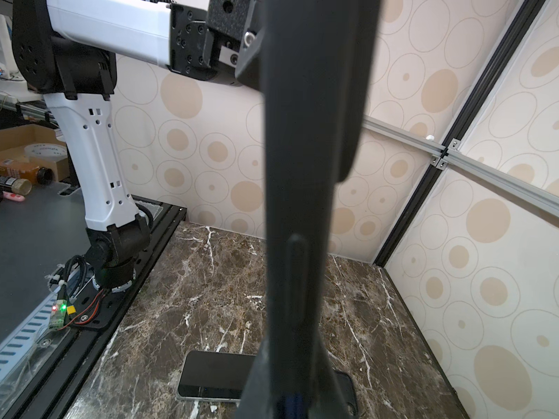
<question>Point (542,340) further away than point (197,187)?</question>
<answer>no</answer>
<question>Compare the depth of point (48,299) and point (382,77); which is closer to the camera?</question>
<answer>point (48,299)</answer>
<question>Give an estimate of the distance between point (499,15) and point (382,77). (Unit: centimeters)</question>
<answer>31.2</answer>
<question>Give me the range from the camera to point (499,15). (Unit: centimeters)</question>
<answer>56.4</answer>
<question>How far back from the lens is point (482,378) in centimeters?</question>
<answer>49.5</answer>
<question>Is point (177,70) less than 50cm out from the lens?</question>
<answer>yes</answer>
